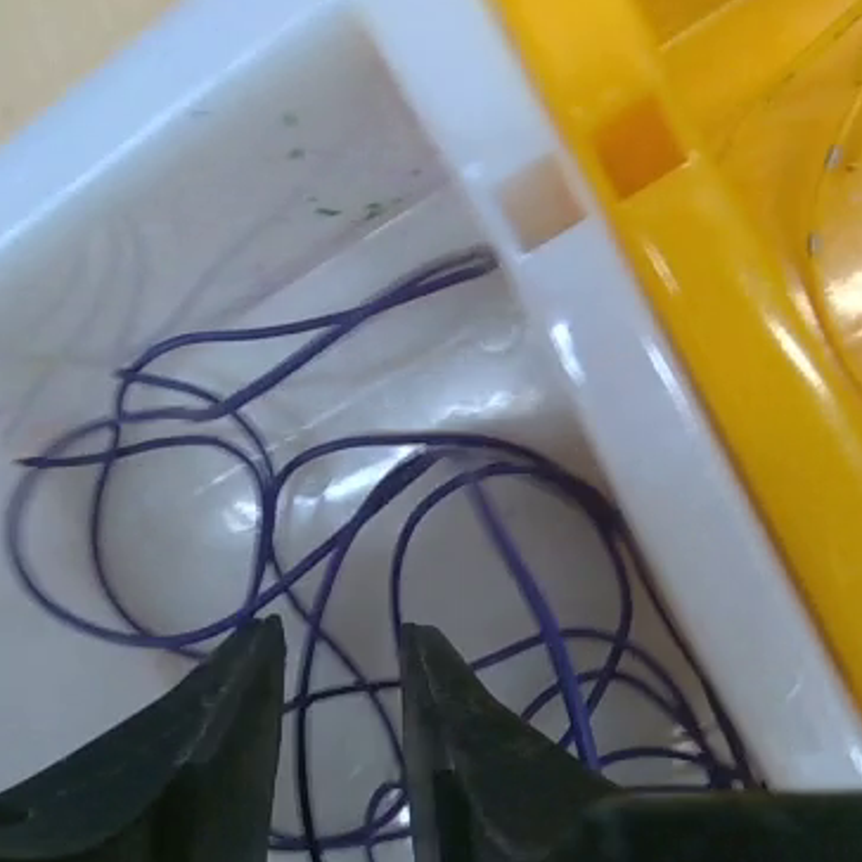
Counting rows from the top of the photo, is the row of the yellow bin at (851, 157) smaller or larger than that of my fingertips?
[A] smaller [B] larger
A

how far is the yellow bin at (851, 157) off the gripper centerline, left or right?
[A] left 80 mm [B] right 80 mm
B

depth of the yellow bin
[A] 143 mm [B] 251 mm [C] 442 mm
A

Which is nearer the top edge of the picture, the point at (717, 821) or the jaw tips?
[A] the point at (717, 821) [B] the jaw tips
B

